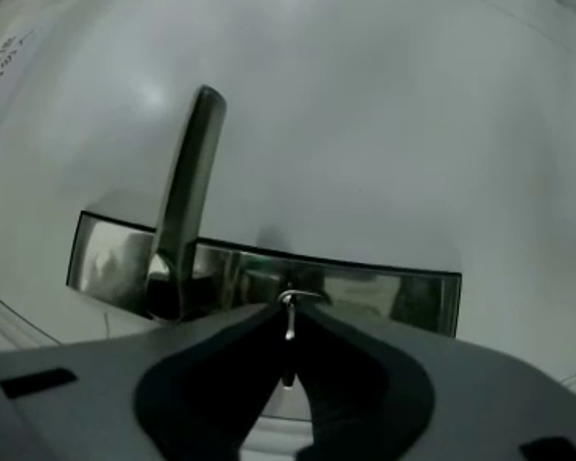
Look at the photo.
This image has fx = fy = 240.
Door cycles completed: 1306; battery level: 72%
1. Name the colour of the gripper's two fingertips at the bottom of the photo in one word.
Black
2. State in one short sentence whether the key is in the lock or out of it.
The key appears to be in the lock.
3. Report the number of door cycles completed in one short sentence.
1306 door cycles have been completed.
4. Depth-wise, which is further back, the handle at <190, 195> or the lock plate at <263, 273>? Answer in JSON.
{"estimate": "lock plate"}
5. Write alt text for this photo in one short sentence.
A gripper reaches towards a key in a shiny metal plate with a lever handle on a pale door.
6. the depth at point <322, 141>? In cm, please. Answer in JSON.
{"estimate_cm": 18.7}
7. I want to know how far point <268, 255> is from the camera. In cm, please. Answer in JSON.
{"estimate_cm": 17.4}
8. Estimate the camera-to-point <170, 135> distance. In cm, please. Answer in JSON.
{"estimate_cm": 19.0}
